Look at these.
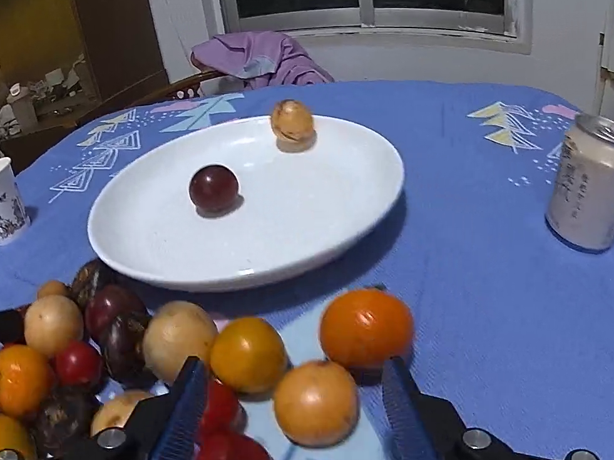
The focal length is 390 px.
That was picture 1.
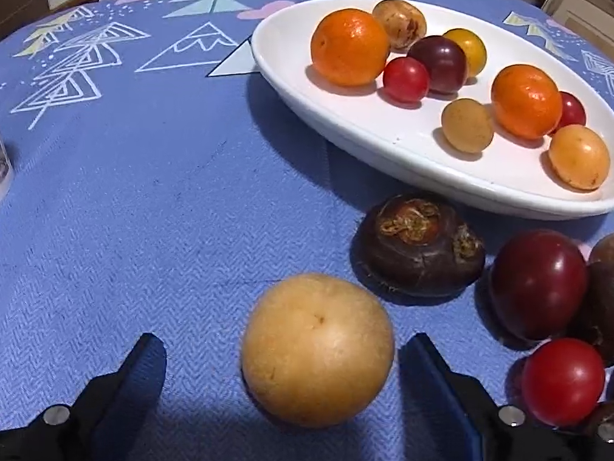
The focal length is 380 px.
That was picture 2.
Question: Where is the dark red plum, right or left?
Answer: Right.

